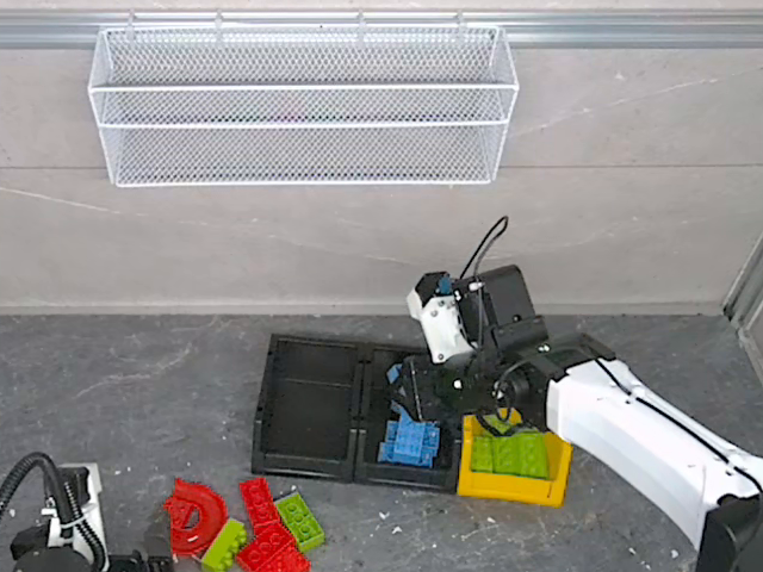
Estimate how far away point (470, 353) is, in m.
0.823
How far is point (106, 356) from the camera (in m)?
1.181
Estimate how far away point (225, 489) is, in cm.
104.8
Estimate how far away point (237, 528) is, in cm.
97.9
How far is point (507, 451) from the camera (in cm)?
105.2
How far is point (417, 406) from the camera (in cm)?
85.7
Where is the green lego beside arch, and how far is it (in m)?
(229, 541), 0.970 m
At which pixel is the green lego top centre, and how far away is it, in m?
(308, 533), 0.990 m
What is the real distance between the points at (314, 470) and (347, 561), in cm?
11.2
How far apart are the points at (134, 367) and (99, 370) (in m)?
0.046
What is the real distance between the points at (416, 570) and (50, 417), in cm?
50.1
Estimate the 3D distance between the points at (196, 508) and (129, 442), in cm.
14.2
